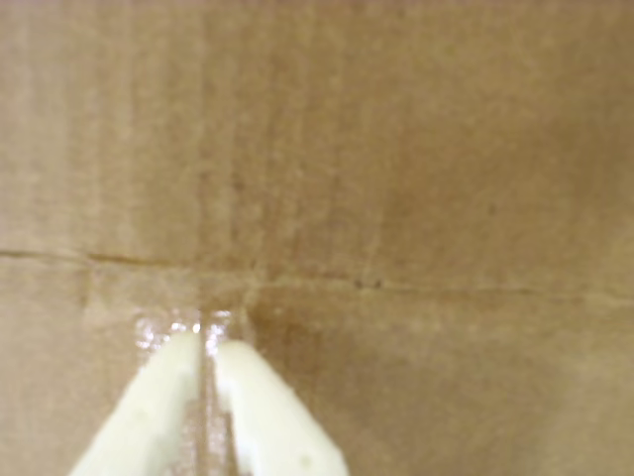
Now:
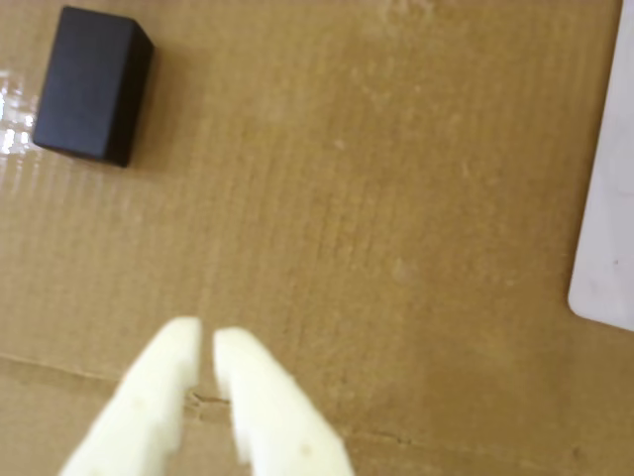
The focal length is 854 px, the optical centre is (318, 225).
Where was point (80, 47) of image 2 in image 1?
out of view
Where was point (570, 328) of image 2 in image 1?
out of view
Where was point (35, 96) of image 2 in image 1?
out of view
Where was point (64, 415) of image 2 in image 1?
out of view
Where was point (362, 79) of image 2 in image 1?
out of view
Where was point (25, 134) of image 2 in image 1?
out of view
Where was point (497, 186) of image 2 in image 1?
out of view
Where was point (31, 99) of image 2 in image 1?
out of view
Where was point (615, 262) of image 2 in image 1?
out of view
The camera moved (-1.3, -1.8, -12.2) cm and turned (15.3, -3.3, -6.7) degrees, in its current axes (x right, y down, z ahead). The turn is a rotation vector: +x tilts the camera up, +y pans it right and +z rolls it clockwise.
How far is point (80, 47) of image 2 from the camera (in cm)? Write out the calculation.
Same point in image 1: out of view, so can't triangulate
Depth ≈ 23.2 cm
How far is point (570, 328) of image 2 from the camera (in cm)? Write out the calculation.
Same point in image 1: out of view, so can't triangulate
Depth ≈ 24.4 cm
